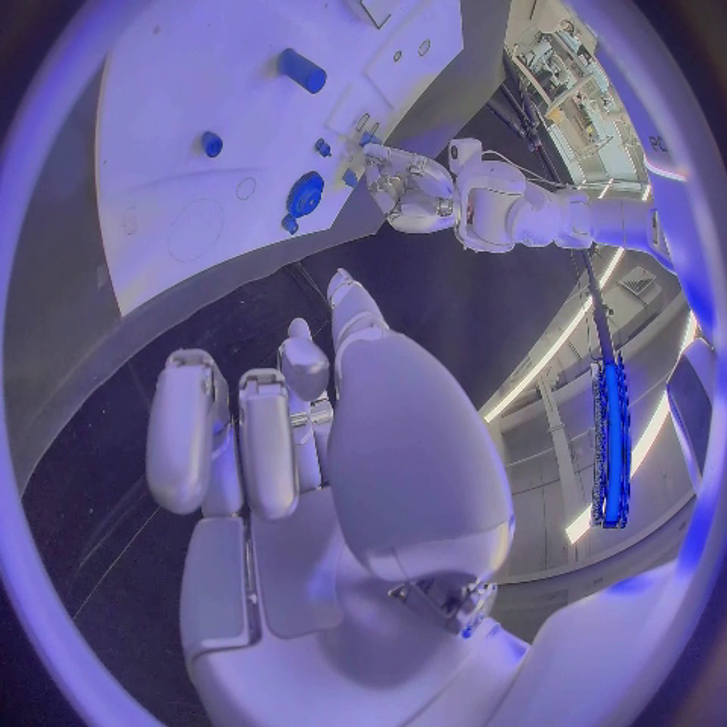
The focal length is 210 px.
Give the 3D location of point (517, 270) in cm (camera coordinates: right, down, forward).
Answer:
(90.3, -42.1, 90.0)

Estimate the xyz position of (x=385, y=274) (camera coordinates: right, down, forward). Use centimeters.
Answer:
(14.8, -37.1, 102.7)

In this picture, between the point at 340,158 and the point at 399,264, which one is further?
the point at 399,264

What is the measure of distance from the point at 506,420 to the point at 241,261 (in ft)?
10.547

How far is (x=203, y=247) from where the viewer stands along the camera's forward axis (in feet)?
0.580

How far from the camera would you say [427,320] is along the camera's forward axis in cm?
107.0

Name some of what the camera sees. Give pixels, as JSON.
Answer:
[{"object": "blue vertical bar", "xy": [612, 441]}]

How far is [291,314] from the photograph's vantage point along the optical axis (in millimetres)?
949

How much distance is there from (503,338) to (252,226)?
50.72 inches

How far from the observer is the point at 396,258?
3.256ft

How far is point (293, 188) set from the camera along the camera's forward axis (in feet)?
0.755

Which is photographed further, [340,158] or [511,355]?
[511,355]

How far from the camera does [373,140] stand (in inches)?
9.87

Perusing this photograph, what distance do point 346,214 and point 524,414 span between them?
3.166 m

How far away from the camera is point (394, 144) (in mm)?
319

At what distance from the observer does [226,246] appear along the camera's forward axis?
21.0 cm

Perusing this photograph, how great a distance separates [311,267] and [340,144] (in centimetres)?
88.0

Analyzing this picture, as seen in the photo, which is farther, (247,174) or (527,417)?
(527,417)
